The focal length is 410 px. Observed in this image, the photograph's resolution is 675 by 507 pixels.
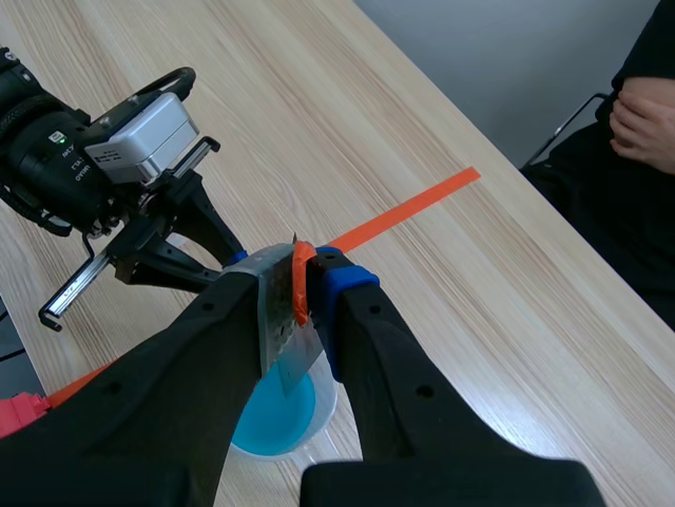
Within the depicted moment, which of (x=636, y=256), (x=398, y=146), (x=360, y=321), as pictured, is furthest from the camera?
(x=636, y=256)

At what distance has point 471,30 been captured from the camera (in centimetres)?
89.6

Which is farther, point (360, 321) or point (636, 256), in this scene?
point (636, 256)

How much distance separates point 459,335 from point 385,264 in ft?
0.361

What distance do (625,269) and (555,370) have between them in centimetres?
38.9

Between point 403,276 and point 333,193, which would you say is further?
point 333,193

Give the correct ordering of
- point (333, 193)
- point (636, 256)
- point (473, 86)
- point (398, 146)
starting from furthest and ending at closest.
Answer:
1. point (473, 86)
2. point (636, 256)
3. point (398, 146)
4. point (333, 193)

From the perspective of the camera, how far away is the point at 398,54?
0.642 metres

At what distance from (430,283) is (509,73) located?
744 mm

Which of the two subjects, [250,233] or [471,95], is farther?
[471,95]

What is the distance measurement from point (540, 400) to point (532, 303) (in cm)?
11.0

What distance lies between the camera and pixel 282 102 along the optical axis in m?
0.540

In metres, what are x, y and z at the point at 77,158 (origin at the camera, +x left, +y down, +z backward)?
(0.152, -0.053, -0.233)

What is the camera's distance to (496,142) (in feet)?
3.791

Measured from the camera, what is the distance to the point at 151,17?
0.559 meters

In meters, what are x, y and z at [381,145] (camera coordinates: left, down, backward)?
(-0.049, -0.139, -0.544)

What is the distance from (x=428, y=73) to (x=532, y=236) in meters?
0.630

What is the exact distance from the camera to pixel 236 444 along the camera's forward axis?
1.054ft

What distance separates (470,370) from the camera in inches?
16.84

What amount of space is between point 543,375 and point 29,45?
708mm

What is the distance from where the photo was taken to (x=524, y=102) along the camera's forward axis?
1029mm

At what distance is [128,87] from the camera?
495 mm

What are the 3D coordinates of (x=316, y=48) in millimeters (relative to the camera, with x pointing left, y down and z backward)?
(40, -299, -605)
